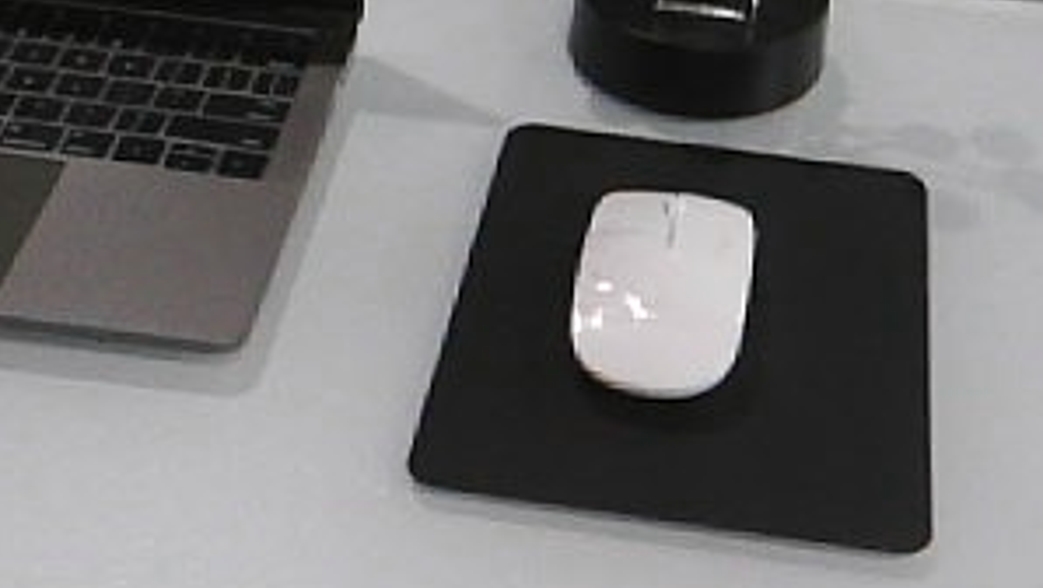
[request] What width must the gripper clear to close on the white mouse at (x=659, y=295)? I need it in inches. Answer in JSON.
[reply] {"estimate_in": 2.3}
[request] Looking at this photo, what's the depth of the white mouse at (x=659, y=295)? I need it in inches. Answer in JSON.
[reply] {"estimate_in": 22.6}
